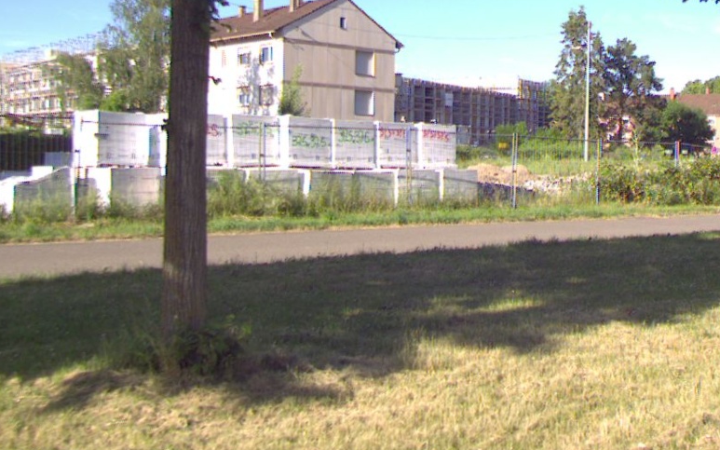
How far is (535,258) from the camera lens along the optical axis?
13001mm

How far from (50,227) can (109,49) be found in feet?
142

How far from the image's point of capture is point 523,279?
36.6 ft

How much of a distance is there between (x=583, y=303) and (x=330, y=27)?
5728cm

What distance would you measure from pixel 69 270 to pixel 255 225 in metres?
6.26

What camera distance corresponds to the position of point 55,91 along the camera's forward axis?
189 ft

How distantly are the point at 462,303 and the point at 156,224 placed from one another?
26.5 ft

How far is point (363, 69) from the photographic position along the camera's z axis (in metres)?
67.2

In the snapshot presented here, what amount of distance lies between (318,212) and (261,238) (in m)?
3.66

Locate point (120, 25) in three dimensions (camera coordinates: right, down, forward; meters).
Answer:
(-15.02, -12.22, 59.94)

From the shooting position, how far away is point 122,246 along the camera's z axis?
14.1 m

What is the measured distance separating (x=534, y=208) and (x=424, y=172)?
2.69 m

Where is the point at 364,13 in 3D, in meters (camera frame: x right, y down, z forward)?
(0.40, -14.78, 66.69)

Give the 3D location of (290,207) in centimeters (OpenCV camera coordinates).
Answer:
(-135, -36, 1866)

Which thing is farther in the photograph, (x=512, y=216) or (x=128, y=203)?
(x=512, y=216)

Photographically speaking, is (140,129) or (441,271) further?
(140,129)

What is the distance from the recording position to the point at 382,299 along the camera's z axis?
9.67 meters

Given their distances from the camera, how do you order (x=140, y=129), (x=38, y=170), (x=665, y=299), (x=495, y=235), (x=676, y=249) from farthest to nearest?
(x=140, y=129) > (x=38, y=170) > (x=495, y=235) > (x=676, y=249) > (x=665, y=299)

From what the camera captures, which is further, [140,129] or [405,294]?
[140,129]

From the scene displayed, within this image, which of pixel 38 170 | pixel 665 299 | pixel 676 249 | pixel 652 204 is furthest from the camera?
pixel 652 204

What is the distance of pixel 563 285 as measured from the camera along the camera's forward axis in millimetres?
10846

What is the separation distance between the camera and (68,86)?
5876cm

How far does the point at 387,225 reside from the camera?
59.9ft
